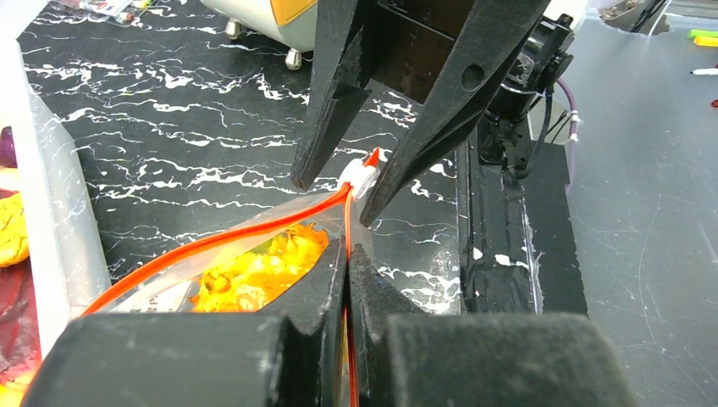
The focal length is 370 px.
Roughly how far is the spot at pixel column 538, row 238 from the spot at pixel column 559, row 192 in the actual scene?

~7.9 cm

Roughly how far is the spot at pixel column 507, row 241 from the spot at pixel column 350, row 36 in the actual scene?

~34.9 cm

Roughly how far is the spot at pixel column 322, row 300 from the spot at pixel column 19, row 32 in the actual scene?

~79.6 cm

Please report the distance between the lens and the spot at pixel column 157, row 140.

~48.6 cm

